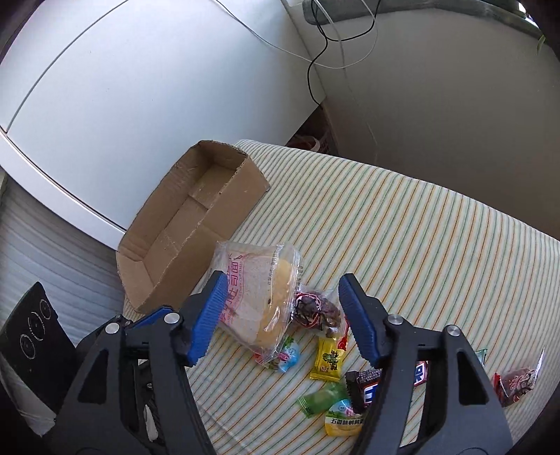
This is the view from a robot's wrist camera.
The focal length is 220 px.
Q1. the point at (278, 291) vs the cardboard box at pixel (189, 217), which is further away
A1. The cardboard box at pixel (189, 217), it's more distant.

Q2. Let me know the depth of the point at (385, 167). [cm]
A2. The depth is 61.0 cm.

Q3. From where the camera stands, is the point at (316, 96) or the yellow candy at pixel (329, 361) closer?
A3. It looks like the yellow candy at pixel (329, 361) is nearer.

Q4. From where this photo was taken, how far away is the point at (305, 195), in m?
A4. 0.269 m from the camera.

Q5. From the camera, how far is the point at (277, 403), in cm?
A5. Somewhere near 15.7 cm.

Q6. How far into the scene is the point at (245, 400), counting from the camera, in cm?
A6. It's about 16.9 cm away.

